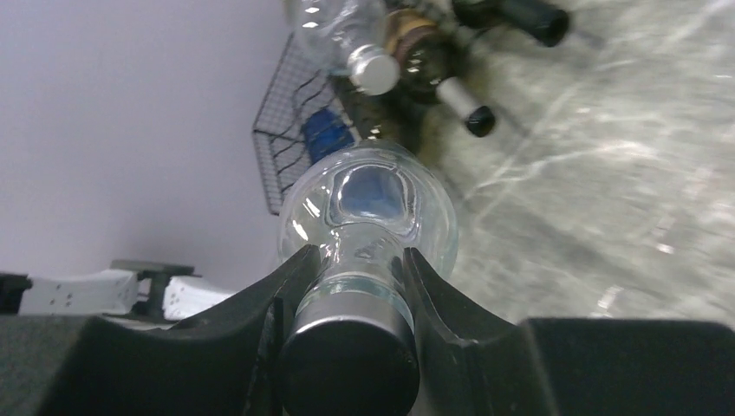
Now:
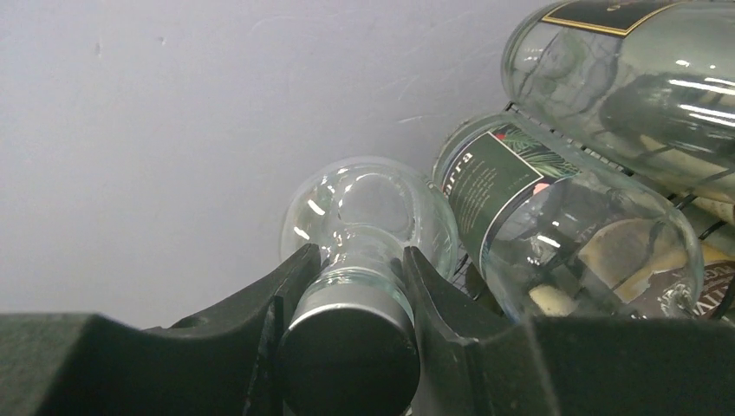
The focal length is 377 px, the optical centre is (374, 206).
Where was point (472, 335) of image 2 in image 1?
on the gripper
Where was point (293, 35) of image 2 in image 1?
out of view
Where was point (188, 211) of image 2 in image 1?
[123, 52]
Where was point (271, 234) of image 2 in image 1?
[191, 68]
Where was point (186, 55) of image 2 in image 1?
out of view
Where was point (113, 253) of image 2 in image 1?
[75, 90]
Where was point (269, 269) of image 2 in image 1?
[195, 96]
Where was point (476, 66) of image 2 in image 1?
out of view
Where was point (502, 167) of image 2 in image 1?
out of view
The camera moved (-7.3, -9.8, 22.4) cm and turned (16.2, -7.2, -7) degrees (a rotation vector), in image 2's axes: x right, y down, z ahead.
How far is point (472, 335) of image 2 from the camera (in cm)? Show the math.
Same point in image 1: it moves with the camera, so can't triangulate
Estimated depth: about 6.5 cm
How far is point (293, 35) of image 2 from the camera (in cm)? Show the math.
Same point in image 1: out of view, so can't triangulate
Estimated depth: about 36.7 cm
